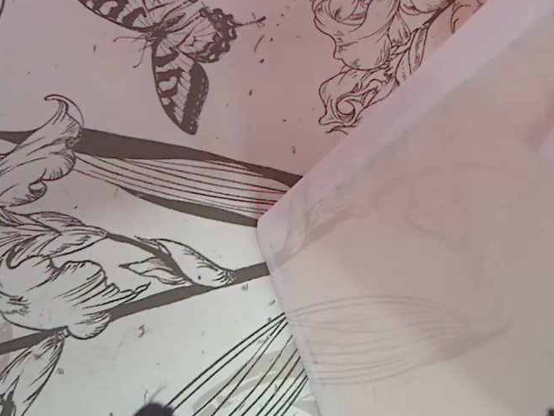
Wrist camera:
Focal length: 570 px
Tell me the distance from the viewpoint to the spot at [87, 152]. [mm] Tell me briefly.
The camera is separated from the spot at [87, 152] by 270 mm.
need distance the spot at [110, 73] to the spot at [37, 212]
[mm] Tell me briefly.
The spot at [110, 73] and the spot at [37, 212] sit about 65 mm from each other.
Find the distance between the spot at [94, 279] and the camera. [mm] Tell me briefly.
Along the camera's viewing axis, the spot at [94, 279] is 261 mm out.
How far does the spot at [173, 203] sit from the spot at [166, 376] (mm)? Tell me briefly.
A string stretched from the spot at [166, 376] to the spot at [173, 203] would measure 67 mm.
